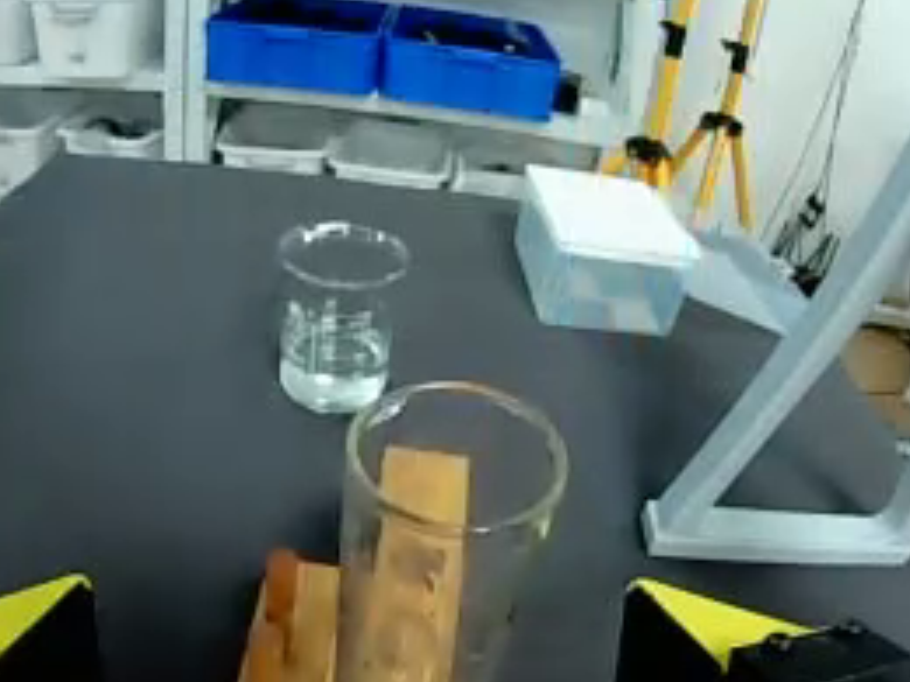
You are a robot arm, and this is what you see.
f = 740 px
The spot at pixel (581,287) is 1.1 inches above the table.
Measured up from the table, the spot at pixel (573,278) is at 1.4 inches.
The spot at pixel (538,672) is 0.0 inches above the table.
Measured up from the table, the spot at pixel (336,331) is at 2.0 inches.
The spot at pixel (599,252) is 2.2 inches above the table.
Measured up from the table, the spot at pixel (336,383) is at 0.6 inches.
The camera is 9.9 inches above the table.
